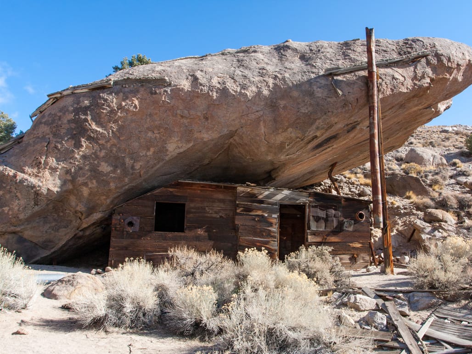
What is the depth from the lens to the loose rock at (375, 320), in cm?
583.6
